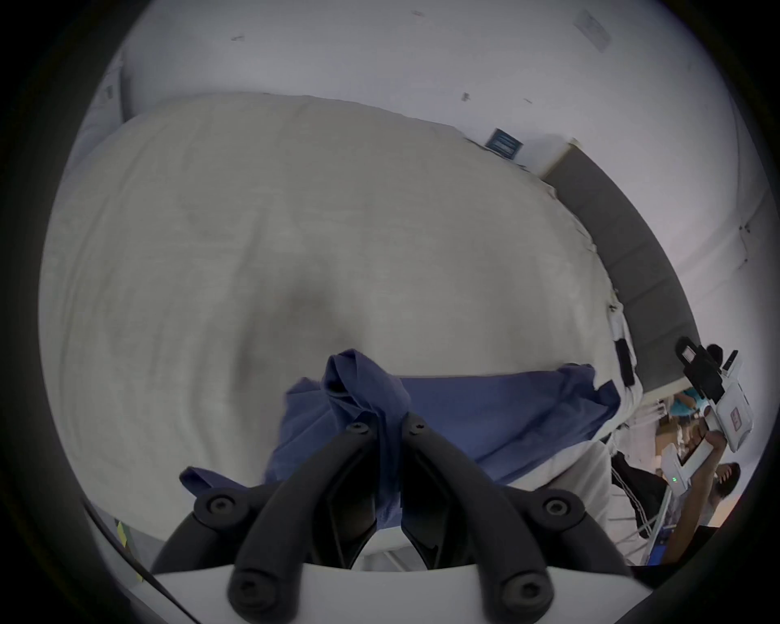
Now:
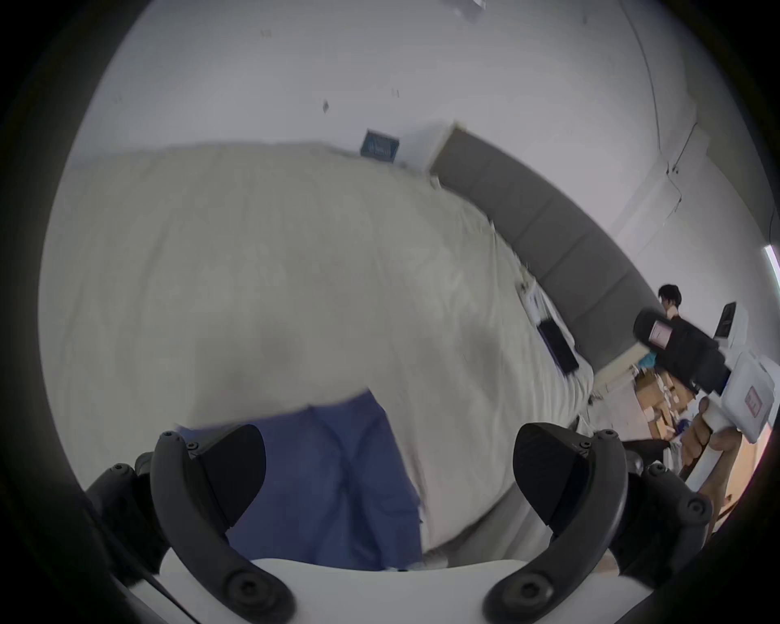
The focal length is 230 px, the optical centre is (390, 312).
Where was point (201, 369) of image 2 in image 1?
[448, 327]
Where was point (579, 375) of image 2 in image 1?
[633, 390]
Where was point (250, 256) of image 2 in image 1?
[459, 237]
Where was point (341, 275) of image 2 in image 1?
[518, 271]
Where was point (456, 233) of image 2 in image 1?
[572, 249]
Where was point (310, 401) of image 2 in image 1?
[514, 363]
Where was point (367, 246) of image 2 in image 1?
[527, 249]
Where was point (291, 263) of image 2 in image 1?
[488, 252]
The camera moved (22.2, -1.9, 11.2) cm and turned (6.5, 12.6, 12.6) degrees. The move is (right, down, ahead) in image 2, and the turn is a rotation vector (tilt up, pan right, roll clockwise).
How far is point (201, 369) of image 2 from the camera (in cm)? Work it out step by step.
In image 1: (448, 327)
Lens distortion: too large to triangulate
Estimated depth ≈ 19.1 cm
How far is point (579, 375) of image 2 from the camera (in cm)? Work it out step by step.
In image 1: (633, 390)
Lens distortion: too large to triangulate
Estimated depth ≈ 46.5 cm
